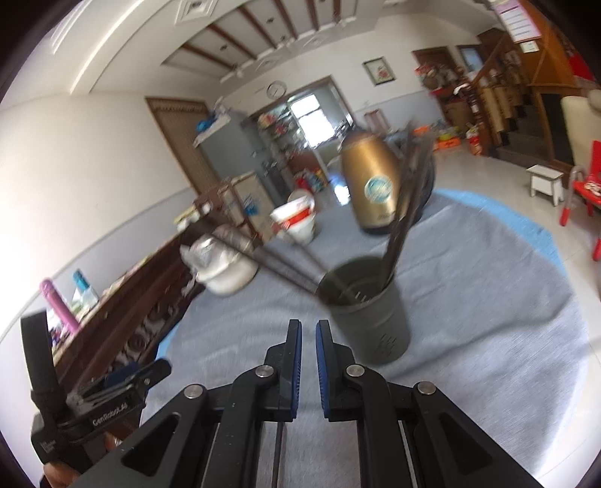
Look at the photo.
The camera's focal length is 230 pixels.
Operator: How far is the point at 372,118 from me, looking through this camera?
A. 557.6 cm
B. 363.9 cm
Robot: B
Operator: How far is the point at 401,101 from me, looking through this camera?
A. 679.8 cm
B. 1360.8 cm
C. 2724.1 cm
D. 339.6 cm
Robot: D
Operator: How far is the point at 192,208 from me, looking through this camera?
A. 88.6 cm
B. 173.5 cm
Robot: B
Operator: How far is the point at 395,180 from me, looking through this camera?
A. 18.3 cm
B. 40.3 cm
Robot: B
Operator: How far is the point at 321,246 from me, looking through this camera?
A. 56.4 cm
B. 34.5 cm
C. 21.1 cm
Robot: A
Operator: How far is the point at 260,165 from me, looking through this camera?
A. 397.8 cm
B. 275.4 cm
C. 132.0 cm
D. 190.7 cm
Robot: B
